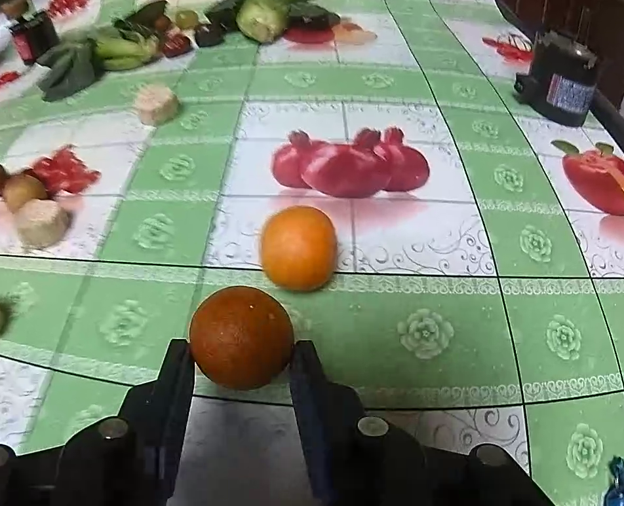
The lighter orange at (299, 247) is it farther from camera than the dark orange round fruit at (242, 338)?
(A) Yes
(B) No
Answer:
A
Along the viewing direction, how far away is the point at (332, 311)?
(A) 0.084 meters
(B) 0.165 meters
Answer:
B
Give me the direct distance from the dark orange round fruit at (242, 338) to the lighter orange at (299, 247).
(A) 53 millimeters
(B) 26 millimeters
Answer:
A
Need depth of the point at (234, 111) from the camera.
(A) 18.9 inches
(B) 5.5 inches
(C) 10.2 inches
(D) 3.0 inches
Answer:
C
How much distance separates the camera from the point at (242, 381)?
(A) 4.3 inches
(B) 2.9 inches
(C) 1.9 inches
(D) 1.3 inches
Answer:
A
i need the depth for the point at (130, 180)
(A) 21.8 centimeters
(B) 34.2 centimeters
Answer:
A
